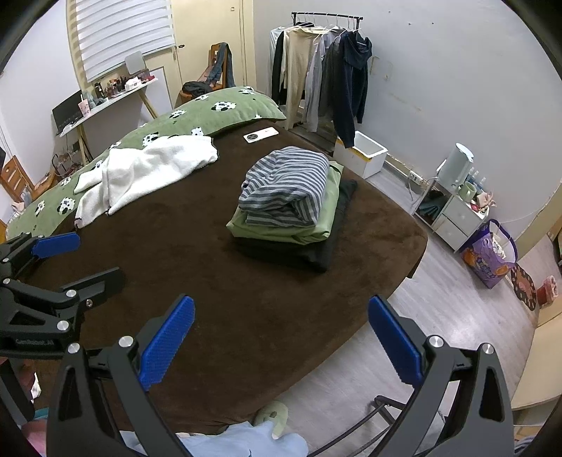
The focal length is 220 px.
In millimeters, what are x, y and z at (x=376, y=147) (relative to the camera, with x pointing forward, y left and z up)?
(1461, -756, 673)

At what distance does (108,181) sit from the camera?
0.719m

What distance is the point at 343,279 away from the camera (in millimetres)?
527

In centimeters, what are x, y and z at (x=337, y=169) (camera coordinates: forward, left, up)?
(68.5, -19.3, 21.9)

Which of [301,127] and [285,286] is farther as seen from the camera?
[301,127]

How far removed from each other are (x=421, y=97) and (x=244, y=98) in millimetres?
1142

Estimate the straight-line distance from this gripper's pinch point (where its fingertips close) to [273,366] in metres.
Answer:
0.353

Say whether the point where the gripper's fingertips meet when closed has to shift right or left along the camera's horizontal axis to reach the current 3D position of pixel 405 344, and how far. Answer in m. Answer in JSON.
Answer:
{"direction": "right", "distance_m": 0.052}

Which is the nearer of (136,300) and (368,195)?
(136,300)

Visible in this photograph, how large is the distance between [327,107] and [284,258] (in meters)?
1.376

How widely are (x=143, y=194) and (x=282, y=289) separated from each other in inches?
26.84

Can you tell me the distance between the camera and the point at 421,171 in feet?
4.291

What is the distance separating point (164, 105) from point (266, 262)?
239.1cm

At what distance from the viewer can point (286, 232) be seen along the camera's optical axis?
1.778 feet

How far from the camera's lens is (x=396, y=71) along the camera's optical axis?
986mm

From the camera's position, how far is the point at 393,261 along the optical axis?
562 millimetres

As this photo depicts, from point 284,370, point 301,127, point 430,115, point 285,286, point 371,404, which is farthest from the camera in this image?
point 301,127

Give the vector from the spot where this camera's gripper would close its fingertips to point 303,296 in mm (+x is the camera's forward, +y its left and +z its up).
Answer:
(366, -56, -111)

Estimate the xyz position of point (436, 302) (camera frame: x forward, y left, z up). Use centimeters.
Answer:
(83.3, -78.9, -34.2)

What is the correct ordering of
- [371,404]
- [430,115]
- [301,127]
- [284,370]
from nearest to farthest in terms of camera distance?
[284,370] → [371,404] → [430,115] → [301,127]

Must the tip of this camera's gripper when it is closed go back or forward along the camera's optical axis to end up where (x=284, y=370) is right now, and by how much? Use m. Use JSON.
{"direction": "forward", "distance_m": 0.257}

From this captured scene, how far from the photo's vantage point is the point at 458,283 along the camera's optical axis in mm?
880

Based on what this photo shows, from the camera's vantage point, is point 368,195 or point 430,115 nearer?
point 368,195

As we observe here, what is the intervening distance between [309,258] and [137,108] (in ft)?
7.932

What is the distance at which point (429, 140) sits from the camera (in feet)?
3.650

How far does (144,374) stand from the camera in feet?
0.182

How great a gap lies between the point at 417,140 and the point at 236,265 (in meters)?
1.476
